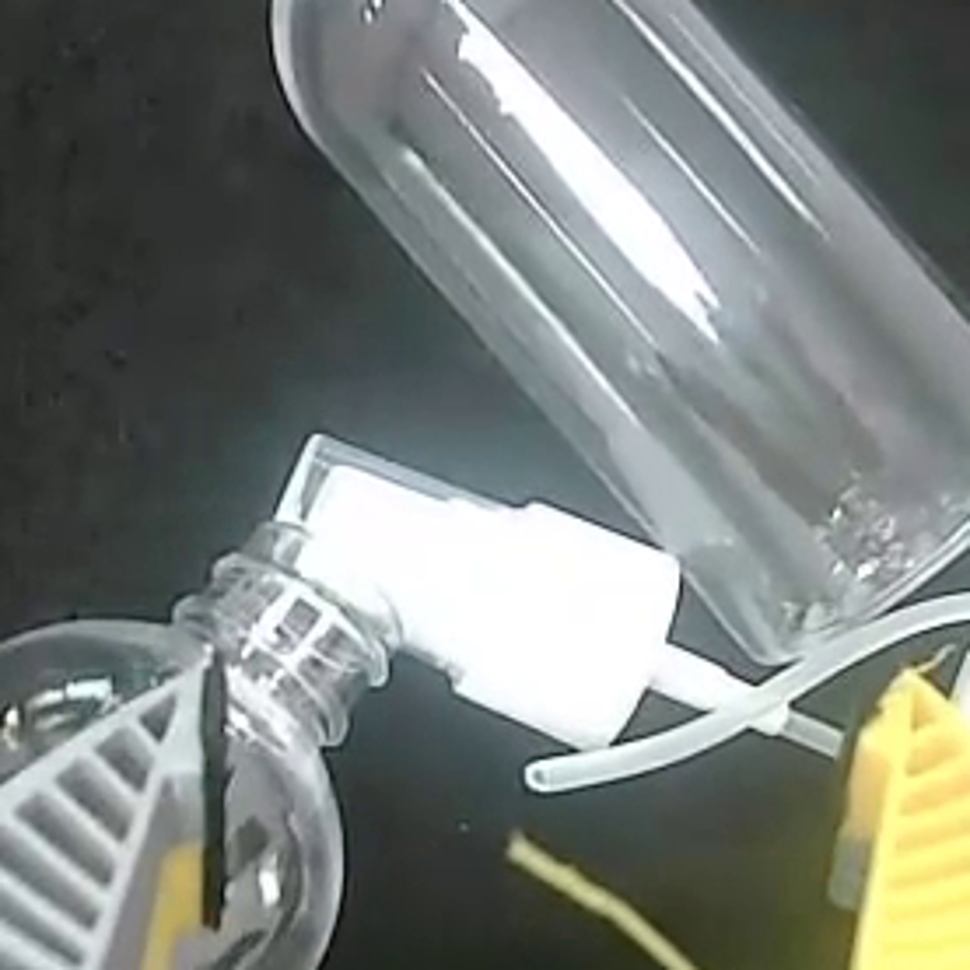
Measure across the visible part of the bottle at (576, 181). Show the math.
True size ≈ 4.2 cm
Endpoints: (445, 295), (729, 51)
Size in pixels = √((729 − 445)² + (295 − 51)²) = 374 px
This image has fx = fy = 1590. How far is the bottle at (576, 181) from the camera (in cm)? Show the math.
Depth = focal length × true size ÷ size in pixels = 1590 × 4.2 ÷ 374 = 17.9 cm
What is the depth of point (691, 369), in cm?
17.2
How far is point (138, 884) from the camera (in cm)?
10.9
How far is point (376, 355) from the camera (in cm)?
19.5
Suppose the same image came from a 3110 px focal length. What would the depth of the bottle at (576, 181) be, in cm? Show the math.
Depth = focal length × true size ÷ size in pixels = 3110 × 4.2 ÷ 374 = 34.9 cm
